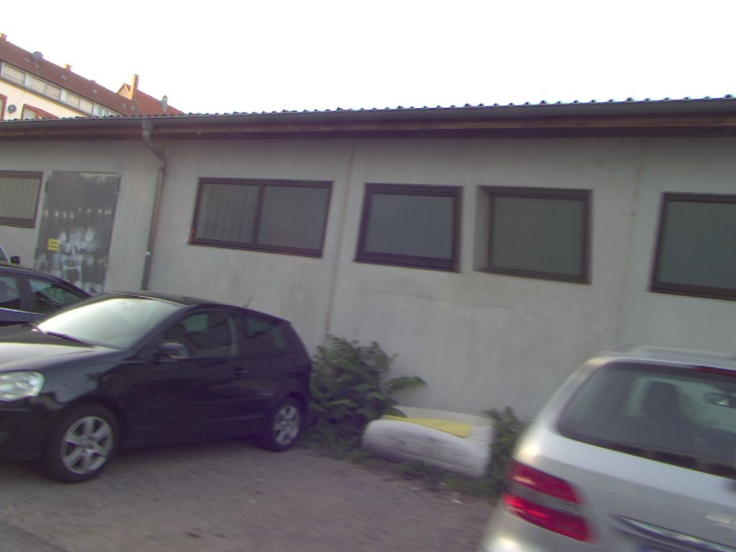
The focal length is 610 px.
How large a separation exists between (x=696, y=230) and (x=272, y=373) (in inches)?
180

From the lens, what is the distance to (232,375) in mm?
5763

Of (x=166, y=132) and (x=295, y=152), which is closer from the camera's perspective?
(x=295, y=152)

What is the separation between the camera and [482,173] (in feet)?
24.4

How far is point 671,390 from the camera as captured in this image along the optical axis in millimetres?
2323

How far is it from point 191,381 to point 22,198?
8413mm

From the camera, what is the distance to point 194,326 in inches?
216

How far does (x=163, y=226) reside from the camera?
9814 millimetres

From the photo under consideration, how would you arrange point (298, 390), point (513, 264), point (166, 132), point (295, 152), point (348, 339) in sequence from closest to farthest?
point (298, 390), point (513, 264), point (348, 339), point (295, 152), point (166, 132)

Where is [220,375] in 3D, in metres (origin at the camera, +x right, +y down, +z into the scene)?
(-1.35, 0.88, 5.53)

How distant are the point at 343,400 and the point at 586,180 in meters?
3.75

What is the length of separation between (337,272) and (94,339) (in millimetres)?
3710

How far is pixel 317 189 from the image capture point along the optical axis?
337 inches

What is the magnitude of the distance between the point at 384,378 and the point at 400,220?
1965 mm

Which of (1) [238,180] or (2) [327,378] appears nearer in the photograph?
(2) [327,378]

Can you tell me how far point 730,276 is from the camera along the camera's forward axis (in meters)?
6.11

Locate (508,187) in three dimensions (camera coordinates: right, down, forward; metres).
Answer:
(1.65, -1.00, 7.27)

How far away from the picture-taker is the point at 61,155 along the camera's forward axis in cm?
1125

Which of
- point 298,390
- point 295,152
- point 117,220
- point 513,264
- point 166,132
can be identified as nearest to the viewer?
point 298,390

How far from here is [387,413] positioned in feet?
24.0

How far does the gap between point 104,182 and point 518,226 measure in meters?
7.27

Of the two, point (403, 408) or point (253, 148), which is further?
point (253, 148)

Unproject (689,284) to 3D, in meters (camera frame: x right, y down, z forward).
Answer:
(3.30, 0.08, 6.28)
